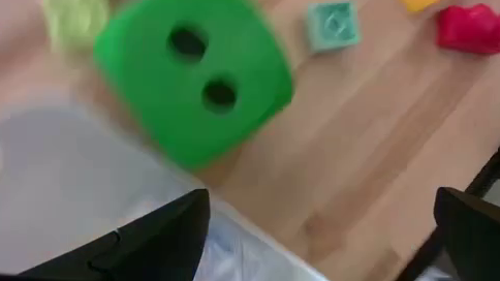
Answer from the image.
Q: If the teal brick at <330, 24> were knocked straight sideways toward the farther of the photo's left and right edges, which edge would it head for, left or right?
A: left
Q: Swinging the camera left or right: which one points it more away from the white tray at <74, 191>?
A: right
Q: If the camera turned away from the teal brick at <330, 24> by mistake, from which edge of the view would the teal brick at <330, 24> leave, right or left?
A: right
